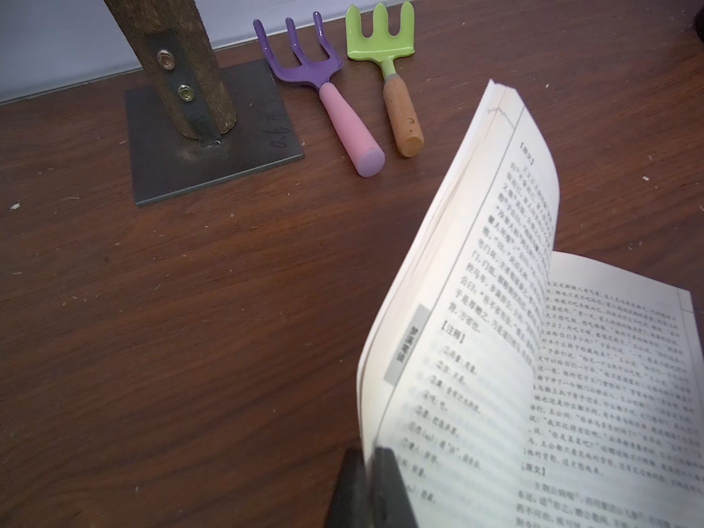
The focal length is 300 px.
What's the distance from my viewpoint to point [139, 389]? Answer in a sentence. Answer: It's about 19.6 cm away.
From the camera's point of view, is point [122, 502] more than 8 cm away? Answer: yes
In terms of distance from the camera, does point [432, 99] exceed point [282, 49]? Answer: no
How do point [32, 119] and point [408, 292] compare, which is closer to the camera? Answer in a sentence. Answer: Point [408, 292] is nearer the lens.
